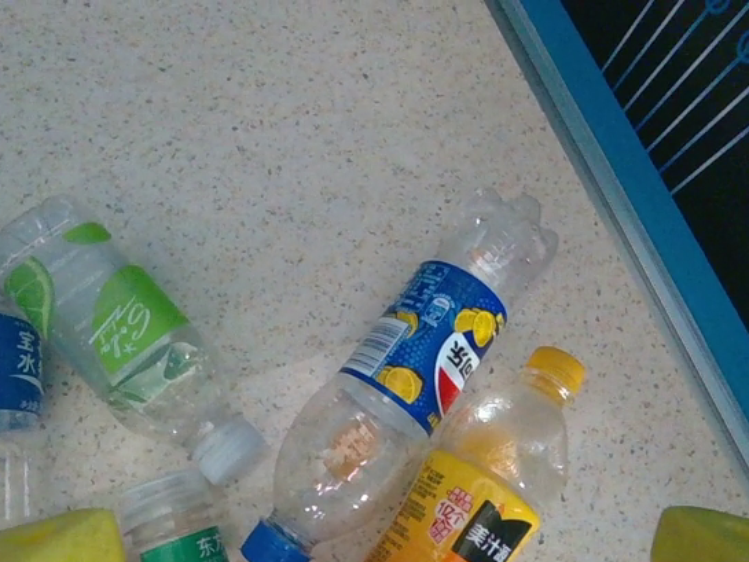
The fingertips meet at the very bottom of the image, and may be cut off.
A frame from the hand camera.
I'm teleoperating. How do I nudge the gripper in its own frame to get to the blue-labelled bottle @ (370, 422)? Left 0.5 cm, down 7.5 cm and forward 13.9 cm
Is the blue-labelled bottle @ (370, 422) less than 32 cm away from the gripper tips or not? Yes
